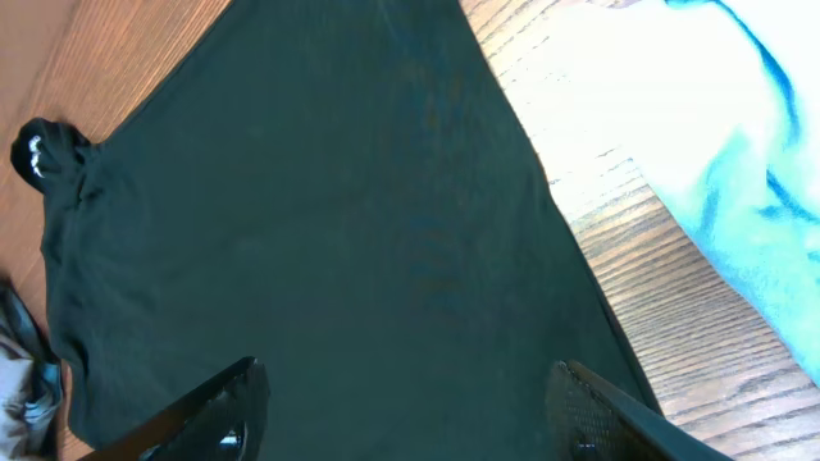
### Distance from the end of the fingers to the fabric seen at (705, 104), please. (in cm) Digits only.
17.7

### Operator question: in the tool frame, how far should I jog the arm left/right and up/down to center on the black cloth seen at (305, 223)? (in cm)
8.0 to the left / 6.0 down

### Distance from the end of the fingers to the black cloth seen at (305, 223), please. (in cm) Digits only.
24.7

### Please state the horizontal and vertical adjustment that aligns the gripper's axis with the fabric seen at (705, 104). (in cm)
12.8 to the right / 4.6 up

